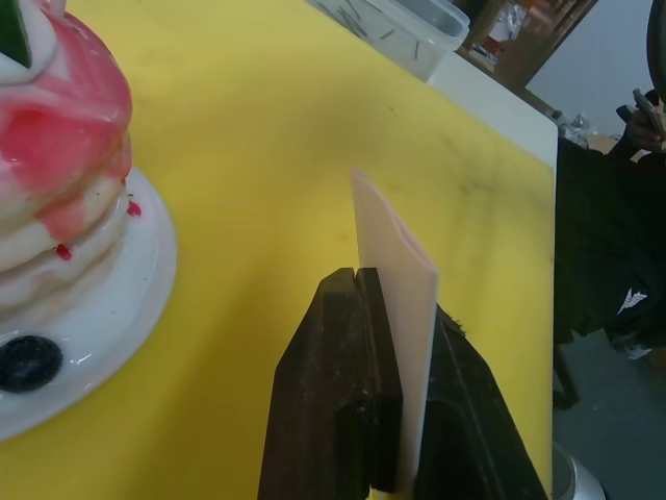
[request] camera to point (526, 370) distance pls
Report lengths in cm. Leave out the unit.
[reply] 18.1
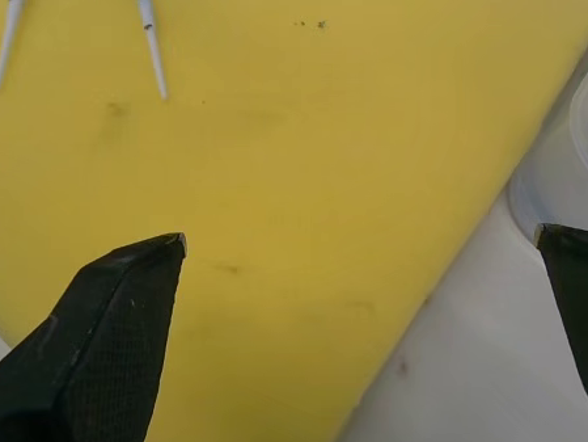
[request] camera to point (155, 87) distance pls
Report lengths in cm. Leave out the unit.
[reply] 18.0
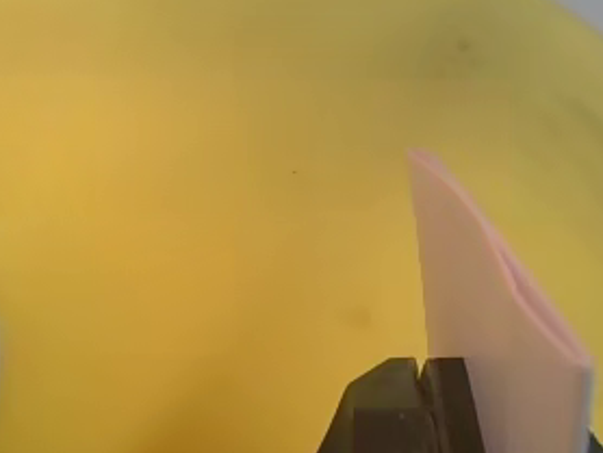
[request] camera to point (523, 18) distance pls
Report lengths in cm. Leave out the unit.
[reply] 32.9
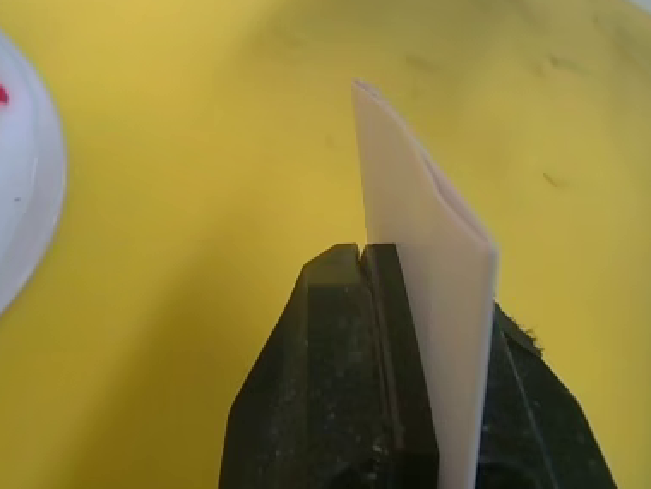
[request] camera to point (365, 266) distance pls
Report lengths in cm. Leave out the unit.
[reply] 8.2
